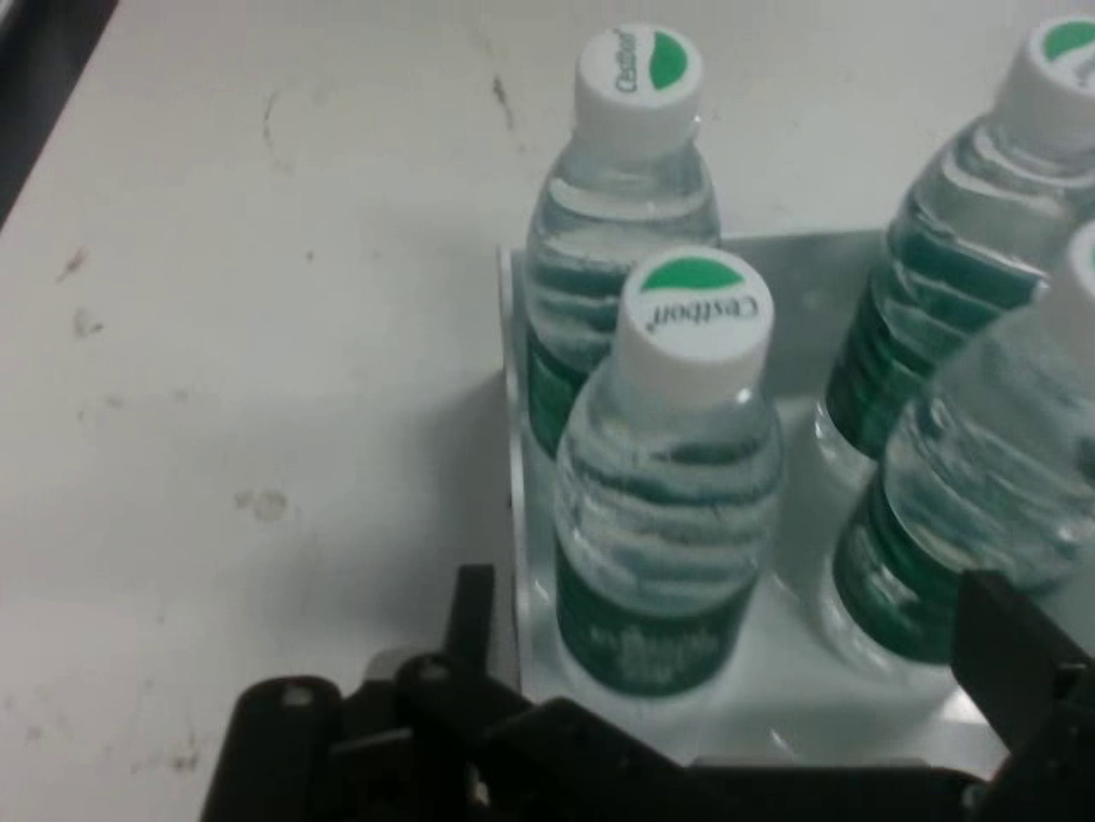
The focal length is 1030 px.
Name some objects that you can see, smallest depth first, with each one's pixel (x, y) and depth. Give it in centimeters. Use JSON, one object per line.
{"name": "clear plastic water bottle", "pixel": [669, 463], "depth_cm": 23.6}
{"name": "clear plastic water bottle", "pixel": [993, 464], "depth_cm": 26.2}
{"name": "clear plastic water bottle", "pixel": [632, 182], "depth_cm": 27.5}
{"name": "clear plastic water bottle", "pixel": [974, 238], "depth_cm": 30.0}
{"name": "white tray", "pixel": [782, 696], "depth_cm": 36.3}

